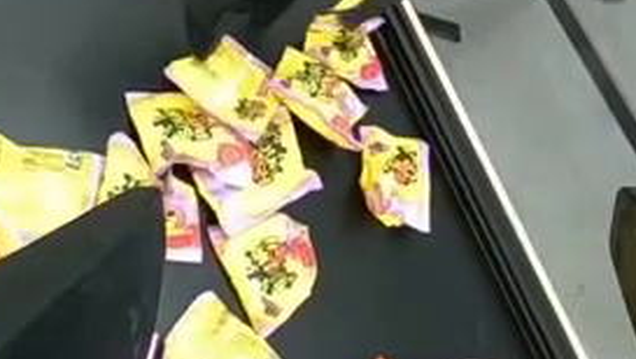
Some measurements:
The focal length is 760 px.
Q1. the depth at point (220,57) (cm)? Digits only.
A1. 50.7

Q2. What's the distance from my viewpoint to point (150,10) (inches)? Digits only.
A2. 20.4

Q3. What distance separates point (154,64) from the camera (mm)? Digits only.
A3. 507

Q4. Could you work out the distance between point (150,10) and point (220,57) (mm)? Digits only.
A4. 63

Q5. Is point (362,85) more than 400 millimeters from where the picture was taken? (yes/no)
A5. yes

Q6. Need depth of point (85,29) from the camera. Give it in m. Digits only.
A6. 0.492

